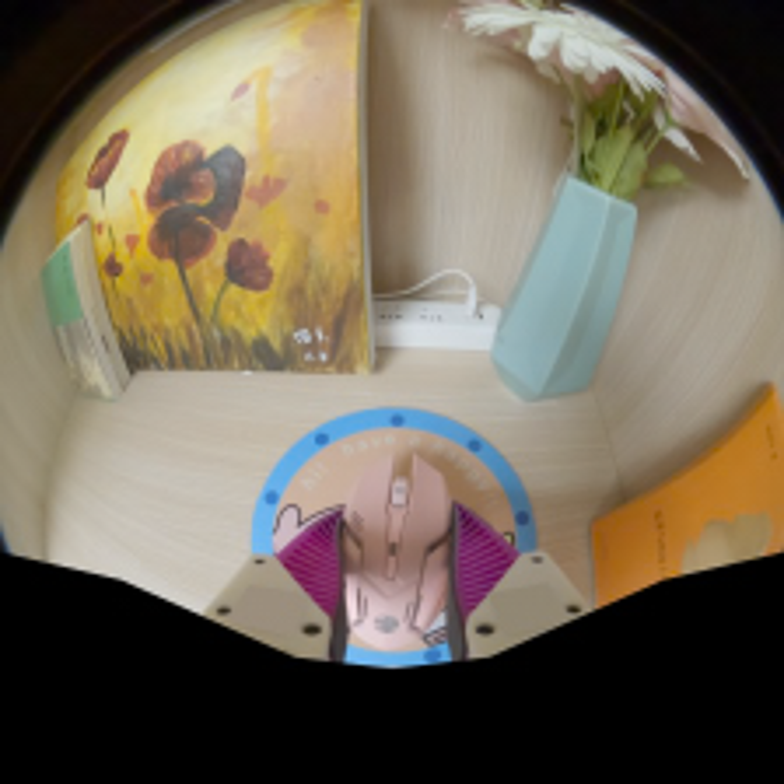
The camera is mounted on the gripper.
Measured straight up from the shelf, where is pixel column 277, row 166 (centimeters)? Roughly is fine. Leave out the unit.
19

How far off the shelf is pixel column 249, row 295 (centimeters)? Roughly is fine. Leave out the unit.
9

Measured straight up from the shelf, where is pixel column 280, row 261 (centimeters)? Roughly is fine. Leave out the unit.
12

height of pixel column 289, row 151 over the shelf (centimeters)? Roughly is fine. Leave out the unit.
20

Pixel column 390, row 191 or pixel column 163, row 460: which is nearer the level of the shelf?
pixel column 163, row 460

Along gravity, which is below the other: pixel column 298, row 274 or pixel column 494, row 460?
pixel column 494, row 460

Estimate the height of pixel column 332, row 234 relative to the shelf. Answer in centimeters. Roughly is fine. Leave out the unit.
14

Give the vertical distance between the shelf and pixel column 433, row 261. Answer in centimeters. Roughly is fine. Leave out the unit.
6

